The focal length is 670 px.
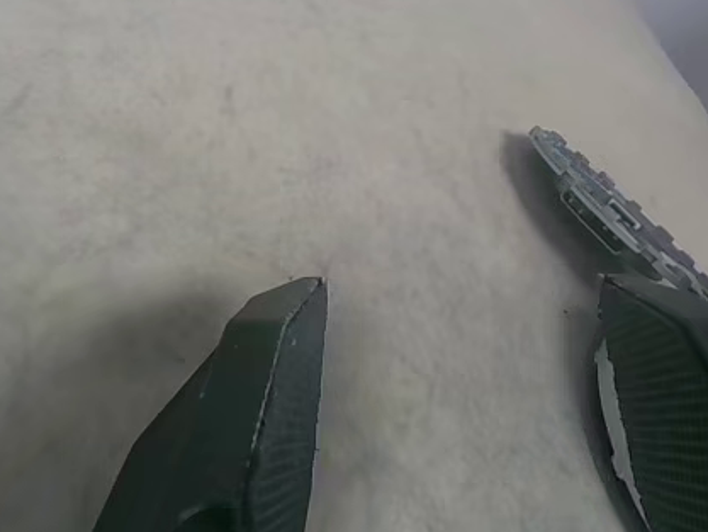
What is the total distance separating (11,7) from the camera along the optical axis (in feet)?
0.394

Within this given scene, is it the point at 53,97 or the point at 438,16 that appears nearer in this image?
the point at 53,97

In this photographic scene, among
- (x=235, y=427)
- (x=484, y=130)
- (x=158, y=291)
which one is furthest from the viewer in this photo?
(x=484, y=130)

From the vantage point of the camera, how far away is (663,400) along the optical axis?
8.0cm

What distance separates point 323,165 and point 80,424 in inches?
3.23

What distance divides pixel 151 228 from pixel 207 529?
0.062m

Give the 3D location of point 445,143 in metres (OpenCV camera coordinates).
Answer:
(0.027, -0.036, 0.197)

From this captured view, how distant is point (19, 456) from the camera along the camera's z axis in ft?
0.271

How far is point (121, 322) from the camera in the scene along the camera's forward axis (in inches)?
3.94

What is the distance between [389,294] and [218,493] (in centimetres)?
8.2

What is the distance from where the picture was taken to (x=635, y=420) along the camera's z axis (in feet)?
0.304

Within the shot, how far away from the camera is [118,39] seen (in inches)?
5.24

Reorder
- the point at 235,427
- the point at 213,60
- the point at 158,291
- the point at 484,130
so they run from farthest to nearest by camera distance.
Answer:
the point at 484,130
the point at 213,60
the point at 158,291
the point at 235,427

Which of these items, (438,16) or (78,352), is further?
(438,16)

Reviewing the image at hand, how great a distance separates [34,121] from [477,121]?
0.146 meters

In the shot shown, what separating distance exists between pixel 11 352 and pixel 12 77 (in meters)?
0.051

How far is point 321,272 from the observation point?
13.2 cm

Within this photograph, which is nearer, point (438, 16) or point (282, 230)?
point (282, 230)

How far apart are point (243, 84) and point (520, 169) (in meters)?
0.108

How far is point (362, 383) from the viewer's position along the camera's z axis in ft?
0.402

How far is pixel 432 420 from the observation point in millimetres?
129

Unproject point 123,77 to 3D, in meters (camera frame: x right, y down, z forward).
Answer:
(-0.044, -0.036, 0.128)

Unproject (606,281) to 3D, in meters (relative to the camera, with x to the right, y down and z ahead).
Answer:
(0.041, 0.003, 0.105)
